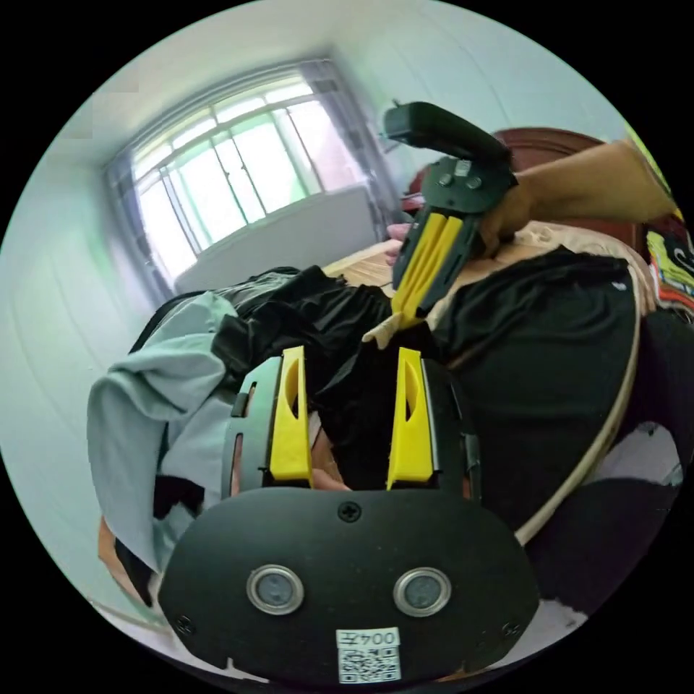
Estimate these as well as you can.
* **3D distance between the spot at pixel [499, 294] and the spot at pixel [174, 379] (cm):** 73.4
* **the spot at pixel [451, 341] distance to camera (cm):** 39.7
* **the spot at pixel [451, 341] / the spot at pixel [522, 277] distance (cm):** 37.5
* **camera proximity the spot at pixel [174, 379] vs the spot at pixel [522, 277]:** spot at pixel [174, 379]
* **the spot at pixel [173, 430] camera depth (cm):** 22.2
* **further back: the spot at pixel [499, 294] or the spot at pixel [270, 528]:** spot at pixel [499, 294]
* **the spot at pixel [288, 228] observed depth (cm):** 196.7
